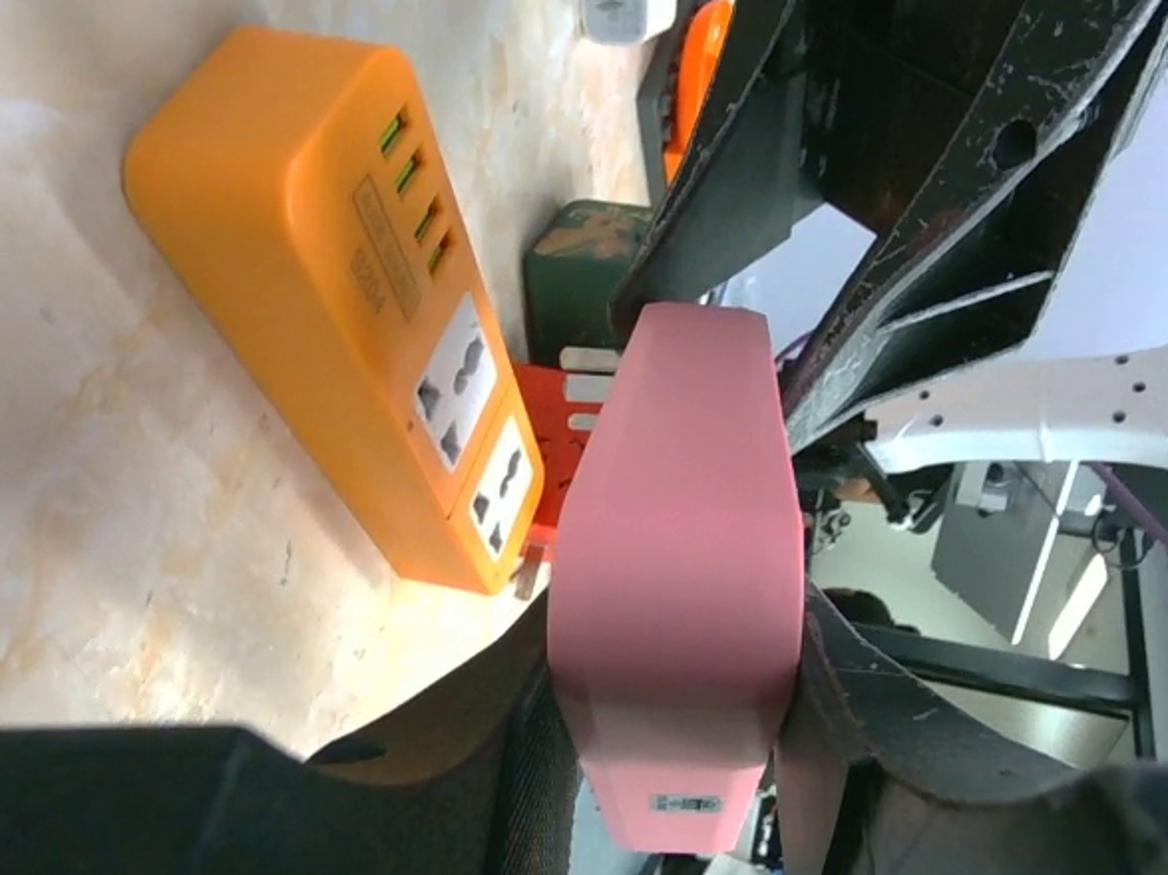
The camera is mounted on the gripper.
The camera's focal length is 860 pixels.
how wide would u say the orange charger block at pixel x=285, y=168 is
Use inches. 2.2 in
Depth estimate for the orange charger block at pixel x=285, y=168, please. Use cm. 13.8 cm
